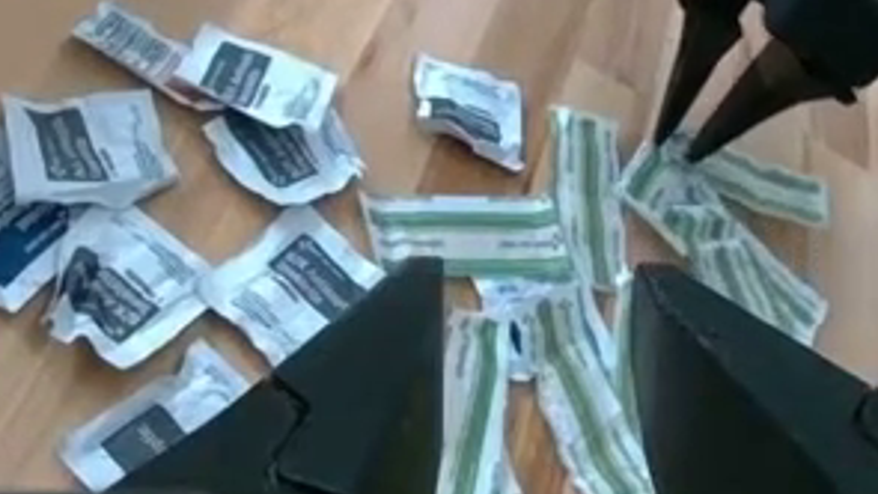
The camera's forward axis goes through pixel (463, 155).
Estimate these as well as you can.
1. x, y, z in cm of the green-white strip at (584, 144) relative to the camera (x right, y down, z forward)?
(5.5, -0.5, 43.1)
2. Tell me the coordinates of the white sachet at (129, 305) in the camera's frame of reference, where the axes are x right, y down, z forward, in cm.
(-10.1, 4.6, 29.3)
